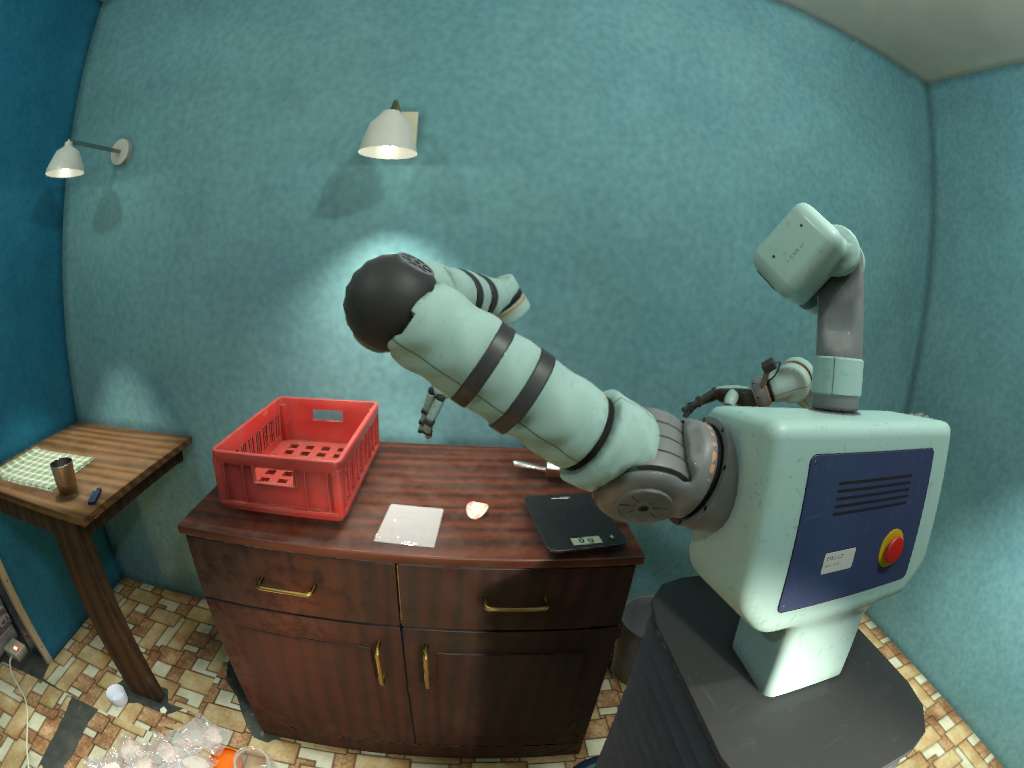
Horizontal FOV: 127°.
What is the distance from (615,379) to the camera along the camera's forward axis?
1.33 metres

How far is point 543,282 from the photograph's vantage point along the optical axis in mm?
1240

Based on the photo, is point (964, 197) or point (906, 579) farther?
point (964, 197)

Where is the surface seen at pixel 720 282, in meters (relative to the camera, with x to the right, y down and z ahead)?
(0.631, -0.307, 1.275)

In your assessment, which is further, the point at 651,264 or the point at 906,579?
the point at 651,264

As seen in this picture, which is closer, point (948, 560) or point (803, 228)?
point (803, 228)

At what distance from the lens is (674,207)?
1208 mm

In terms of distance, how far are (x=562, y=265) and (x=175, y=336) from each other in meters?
1.22

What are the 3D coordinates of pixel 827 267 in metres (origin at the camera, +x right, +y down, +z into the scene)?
(0.342, -0.126, 0.408)

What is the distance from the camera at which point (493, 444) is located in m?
1.35

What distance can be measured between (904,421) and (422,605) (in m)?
0.86

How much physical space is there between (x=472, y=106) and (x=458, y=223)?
1.108ft

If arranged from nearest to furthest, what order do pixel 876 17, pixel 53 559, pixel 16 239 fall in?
1. pixel 16 239
2. pixel 876 17
3. pixel 53 559

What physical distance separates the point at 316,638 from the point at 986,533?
2.15m

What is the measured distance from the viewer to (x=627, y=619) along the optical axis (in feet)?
4.69

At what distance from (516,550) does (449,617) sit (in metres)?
0.21

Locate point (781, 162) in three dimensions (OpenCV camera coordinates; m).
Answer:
(0.865, -0.711, 1.185)

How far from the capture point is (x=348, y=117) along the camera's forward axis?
3.523ft

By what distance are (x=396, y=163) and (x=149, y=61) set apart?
3.404 ft

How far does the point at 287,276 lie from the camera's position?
117.6 centimetres

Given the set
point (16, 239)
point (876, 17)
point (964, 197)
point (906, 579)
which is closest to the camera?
point (906, 579)

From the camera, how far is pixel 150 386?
121.5 centimetres

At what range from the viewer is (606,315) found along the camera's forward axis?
1277mm
